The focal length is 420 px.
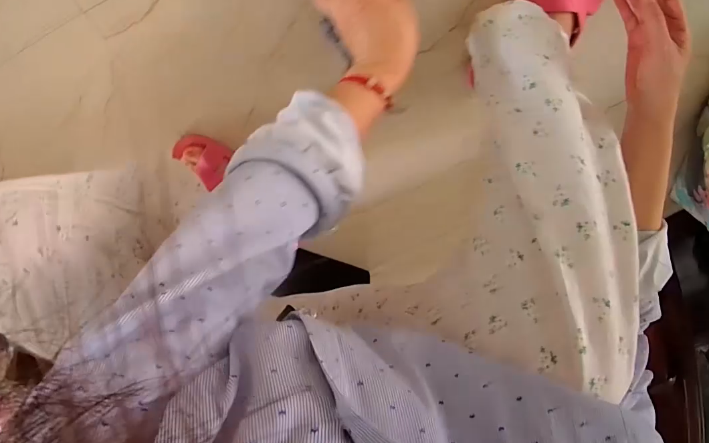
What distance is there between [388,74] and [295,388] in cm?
24.7

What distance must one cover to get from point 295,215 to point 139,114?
0.368 m

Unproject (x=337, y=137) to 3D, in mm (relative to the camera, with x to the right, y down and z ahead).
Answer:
(-12, -61, 298)

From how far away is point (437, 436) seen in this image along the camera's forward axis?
0.203 metres

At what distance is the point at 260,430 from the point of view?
0.176m

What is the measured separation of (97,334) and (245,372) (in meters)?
0.086

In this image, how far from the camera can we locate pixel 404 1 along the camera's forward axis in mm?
327

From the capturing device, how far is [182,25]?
40.4 cm

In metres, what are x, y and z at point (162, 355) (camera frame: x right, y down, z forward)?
(-0.100, 0.076, 0.201)

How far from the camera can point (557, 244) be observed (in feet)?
0.807

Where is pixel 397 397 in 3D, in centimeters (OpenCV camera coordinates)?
(2.9, 9.9, 21.9)

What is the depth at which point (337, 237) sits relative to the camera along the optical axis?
2.929 ft

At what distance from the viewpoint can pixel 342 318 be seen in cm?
42.3

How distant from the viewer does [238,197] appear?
10.62 inches

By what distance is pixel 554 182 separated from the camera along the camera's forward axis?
0.263 meters

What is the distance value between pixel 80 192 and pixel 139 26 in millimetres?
209
